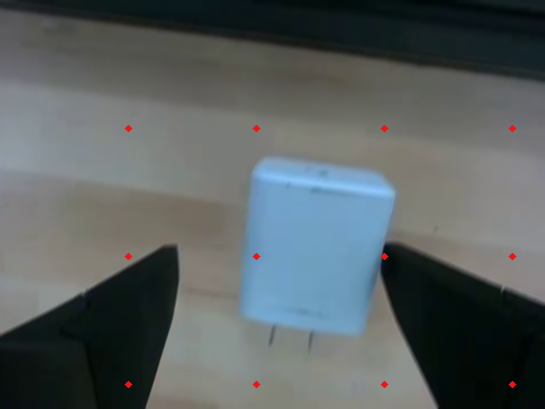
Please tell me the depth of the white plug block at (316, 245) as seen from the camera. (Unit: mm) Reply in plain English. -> Somewhere near 102 millimeters.
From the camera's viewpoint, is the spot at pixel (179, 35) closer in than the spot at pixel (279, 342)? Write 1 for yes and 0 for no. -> 1
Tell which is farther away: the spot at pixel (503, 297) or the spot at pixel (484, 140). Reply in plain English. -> The spot at pixel (484, 140) lies farther out.
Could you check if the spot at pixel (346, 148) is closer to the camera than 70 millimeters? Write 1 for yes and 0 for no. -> 0
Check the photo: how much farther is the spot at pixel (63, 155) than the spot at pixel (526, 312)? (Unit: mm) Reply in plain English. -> Approximately 58 millimeters.
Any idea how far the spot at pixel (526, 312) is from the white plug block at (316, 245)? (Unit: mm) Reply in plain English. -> Straight line: 48 millimeters.
